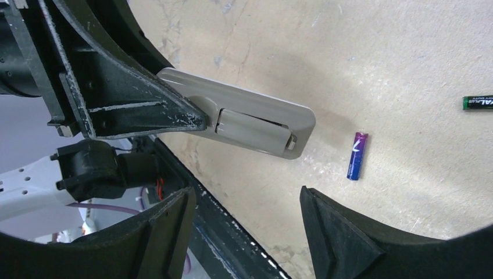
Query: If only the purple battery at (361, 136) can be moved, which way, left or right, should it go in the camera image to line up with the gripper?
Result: left
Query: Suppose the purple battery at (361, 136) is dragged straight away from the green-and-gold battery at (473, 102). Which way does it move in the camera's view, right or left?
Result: left
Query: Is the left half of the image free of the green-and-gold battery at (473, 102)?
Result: yes
